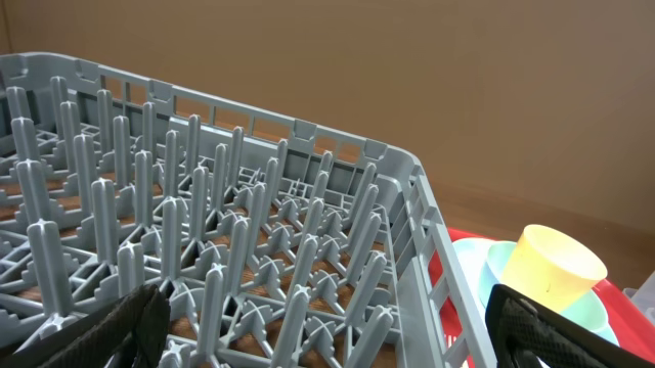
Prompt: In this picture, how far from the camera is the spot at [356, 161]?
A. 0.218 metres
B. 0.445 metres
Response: B. 0.445 metres

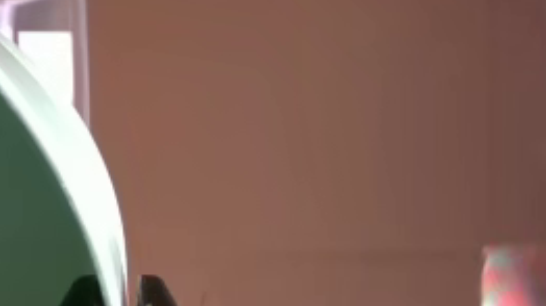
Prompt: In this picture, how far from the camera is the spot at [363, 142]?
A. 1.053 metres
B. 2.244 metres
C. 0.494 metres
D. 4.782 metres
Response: A. 1.053 metres

